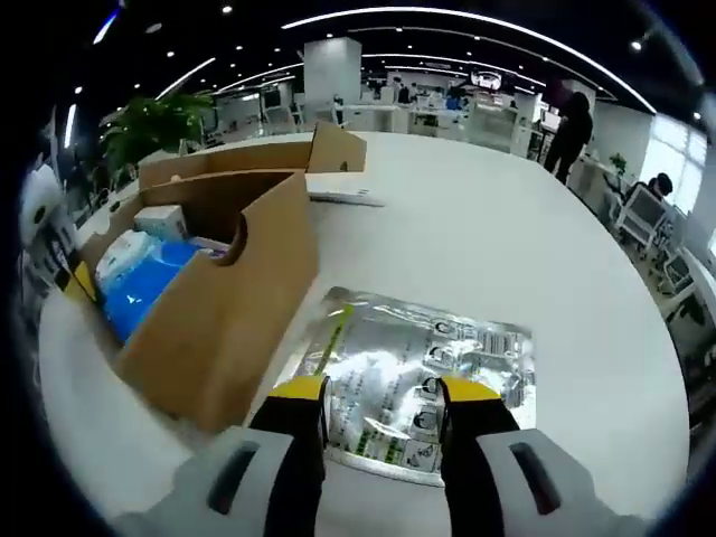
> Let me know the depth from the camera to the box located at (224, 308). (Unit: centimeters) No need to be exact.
9
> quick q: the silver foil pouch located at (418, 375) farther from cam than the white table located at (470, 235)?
No
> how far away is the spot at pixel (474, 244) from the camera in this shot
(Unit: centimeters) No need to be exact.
24
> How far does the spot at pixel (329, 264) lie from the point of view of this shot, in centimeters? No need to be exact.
21
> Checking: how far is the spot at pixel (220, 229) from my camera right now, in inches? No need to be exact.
7
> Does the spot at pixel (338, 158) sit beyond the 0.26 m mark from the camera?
No
